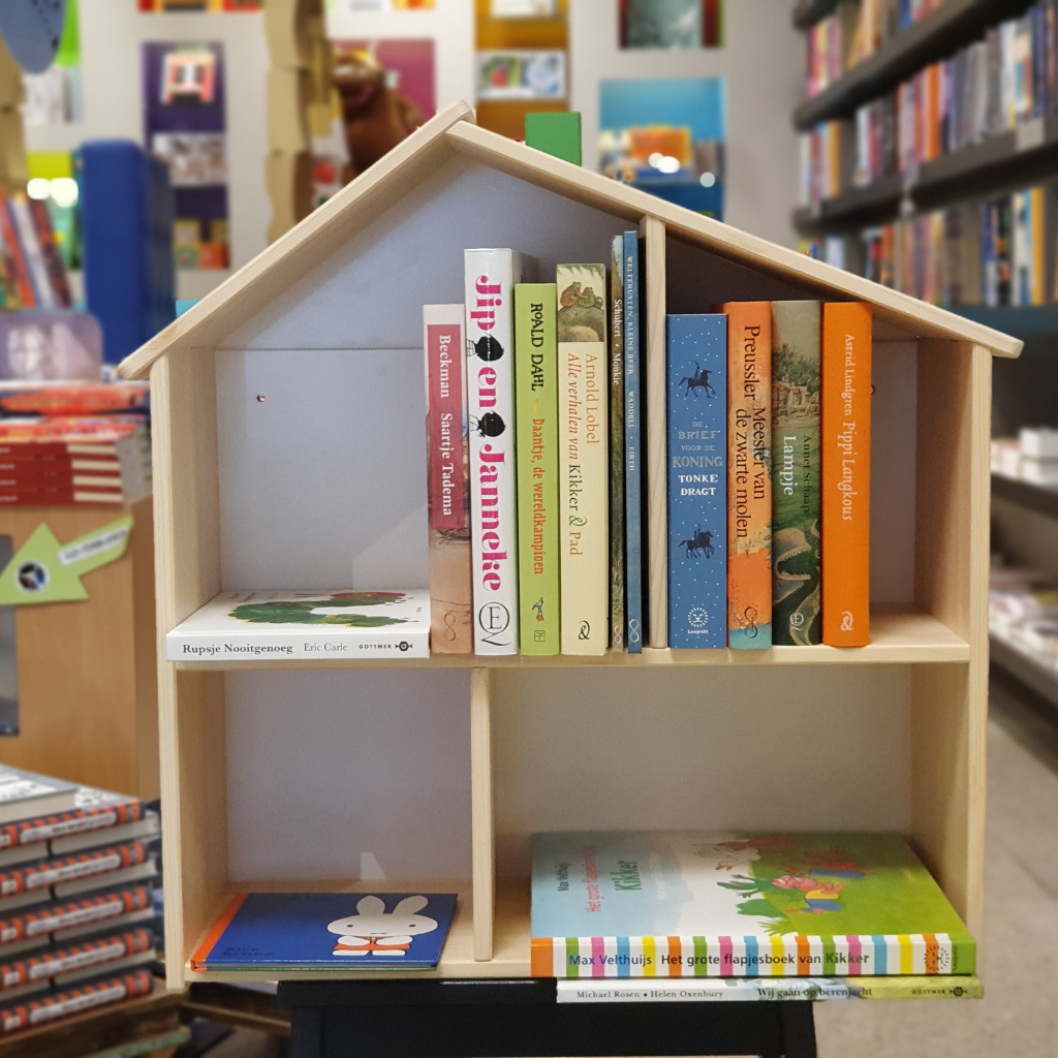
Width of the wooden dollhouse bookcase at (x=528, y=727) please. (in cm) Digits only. 56.5
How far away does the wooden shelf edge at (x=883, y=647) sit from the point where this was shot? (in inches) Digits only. 47.2
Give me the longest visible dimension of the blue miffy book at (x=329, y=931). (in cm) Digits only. 16.0
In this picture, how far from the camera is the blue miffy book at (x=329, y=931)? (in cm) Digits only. 125.9
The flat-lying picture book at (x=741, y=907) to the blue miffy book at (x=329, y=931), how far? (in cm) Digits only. 26.2
